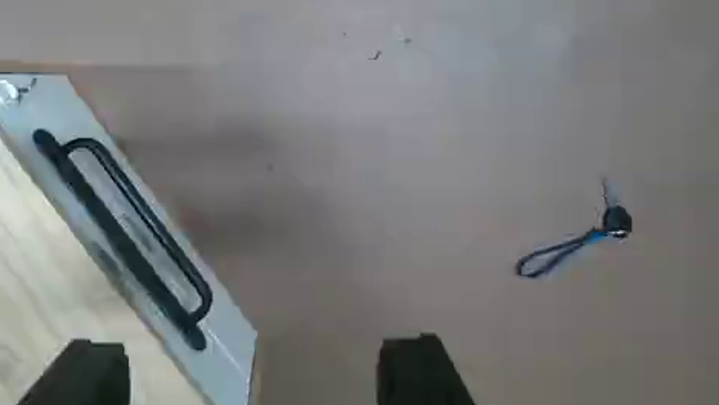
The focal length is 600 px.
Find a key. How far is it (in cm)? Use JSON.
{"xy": [578, 241], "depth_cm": 60.6}
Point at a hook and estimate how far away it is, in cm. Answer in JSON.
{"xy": [6, 91], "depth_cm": 43.0}
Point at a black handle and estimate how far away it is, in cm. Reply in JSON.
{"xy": [123, 241], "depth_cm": 44.5}
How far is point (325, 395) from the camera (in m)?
0.63
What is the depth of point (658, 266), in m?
0.61
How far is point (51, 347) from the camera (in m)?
0.40
